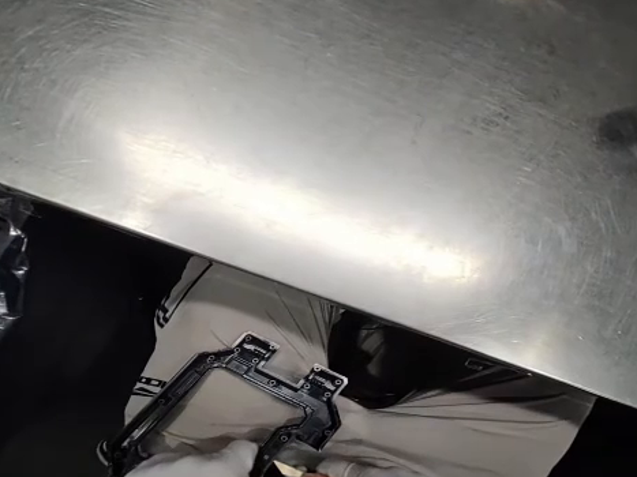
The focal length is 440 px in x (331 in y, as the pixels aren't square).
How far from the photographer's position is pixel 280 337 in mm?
375

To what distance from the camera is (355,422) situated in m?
0.368

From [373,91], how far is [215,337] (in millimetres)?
261

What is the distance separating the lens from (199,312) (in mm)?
376

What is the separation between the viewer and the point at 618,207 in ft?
0.973

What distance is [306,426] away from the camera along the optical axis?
0.327m

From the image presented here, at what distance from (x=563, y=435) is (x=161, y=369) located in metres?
0.400

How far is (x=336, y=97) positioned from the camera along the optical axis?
289mm

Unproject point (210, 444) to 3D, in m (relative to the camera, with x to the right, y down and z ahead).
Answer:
(-0.091, 0.227, 0.339)

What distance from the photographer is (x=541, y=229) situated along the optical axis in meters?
0.286

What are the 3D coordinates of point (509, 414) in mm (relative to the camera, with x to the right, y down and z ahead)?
(182, 221, 380)

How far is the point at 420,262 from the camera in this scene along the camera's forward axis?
268 mm

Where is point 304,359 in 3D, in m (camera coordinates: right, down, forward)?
(-0.013, 0.148, 0.392)

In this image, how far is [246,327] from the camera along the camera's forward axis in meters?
0.363
